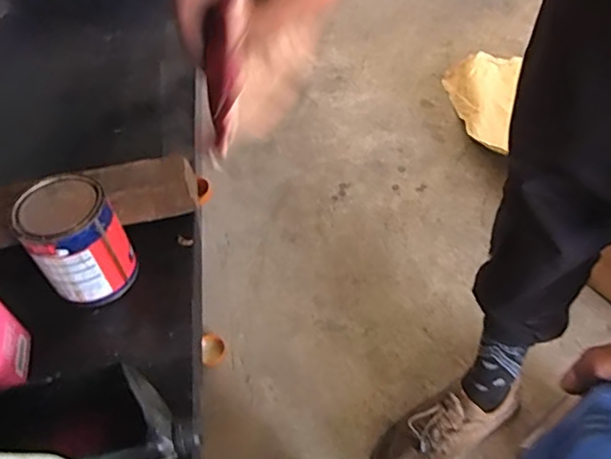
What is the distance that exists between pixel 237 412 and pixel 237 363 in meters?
0.095

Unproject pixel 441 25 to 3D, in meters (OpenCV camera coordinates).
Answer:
(0.424, -0.625, 1.699)

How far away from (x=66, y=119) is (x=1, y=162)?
0.143m

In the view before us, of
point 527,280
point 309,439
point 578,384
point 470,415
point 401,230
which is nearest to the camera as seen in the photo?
point 578,384

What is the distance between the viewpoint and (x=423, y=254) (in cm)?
113.2

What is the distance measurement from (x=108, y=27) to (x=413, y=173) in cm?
73.2

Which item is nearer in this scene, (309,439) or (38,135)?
(309,439)

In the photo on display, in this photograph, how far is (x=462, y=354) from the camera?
0.956 m

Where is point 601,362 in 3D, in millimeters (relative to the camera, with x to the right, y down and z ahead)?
(184, 83, 331)

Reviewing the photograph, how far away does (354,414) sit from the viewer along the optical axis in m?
0.933

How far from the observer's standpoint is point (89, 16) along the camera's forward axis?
3.914ft

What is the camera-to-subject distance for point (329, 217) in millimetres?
1196

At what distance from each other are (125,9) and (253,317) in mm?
708

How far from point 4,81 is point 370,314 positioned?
2.759 ft

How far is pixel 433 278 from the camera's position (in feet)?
3.575

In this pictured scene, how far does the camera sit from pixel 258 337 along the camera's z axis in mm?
1043

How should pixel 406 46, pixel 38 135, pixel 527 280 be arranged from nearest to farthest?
pixel 527 280
pixel 38 135
pixel 406 46

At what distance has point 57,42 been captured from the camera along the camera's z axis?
1.149 metres

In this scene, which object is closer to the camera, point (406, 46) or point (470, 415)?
point (470, 415)

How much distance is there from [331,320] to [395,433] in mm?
284

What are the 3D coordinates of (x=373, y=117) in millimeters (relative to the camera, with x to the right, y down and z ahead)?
(183, -293, 1452)

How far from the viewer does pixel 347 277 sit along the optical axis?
1.131 m

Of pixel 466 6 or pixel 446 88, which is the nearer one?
pixel 446 88
